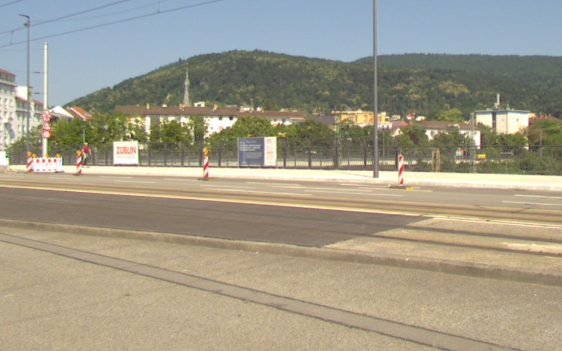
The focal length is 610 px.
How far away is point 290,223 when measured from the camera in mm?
9603

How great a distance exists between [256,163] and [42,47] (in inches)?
843

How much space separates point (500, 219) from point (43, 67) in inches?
1763

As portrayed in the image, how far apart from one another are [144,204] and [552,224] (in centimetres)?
823

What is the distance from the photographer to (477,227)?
876 centimetres

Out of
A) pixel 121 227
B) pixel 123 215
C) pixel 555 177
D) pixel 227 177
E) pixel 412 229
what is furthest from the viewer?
pixel 227 177

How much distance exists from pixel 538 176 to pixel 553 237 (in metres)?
19.8

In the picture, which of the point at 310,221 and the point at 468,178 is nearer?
the point at 310,221

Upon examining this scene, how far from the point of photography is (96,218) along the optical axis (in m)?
10.8

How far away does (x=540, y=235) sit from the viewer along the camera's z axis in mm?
7892

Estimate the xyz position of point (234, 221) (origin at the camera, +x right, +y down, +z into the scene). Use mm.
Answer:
(-756, 727, 10001)

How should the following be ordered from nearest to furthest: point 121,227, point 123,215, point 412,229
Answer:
1. point 412,229
2. point 121,227
3. point 123,215

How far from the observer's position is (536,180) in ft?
79.6

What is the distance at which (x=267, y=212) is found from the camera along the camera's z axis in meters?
11.1

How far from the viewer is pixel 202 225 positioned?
9438 millimetres

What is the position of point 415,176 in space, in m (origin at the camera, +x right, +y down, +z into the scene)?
(6.38, 0.03, 28.49)

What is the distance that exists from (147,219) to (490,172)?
21067 millimetres

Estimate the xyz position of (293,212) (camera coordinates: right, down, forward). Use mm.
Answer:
(236, 642, 10934)

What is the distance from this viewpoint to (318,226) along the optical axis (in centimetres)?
922

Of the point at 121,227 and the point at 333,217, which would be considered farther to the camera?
the point at 333,217

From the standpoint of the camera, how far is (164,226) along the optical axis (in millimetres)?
9406

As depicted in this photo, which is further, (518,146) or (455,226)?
(518,146)

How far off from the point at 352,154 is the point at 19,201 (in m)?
21.3
